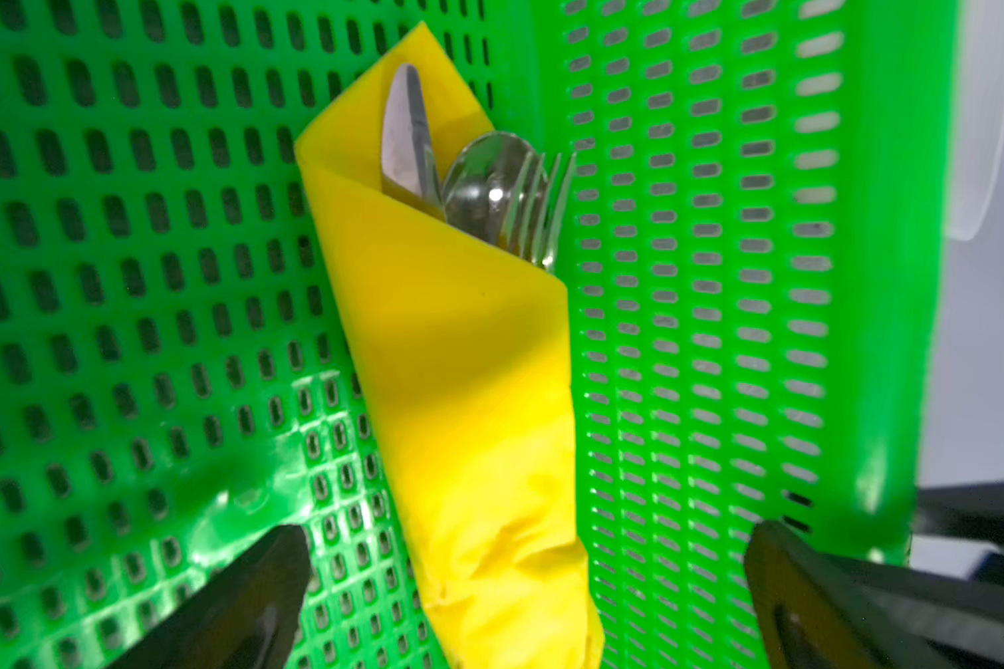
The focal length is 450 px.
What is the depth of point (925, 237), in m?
0.096
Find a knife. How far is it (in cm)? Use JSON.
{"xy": [410, 171], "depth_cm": 10.8}
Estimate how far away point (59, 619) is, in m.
0.096
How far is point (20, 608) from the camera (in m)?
0.093
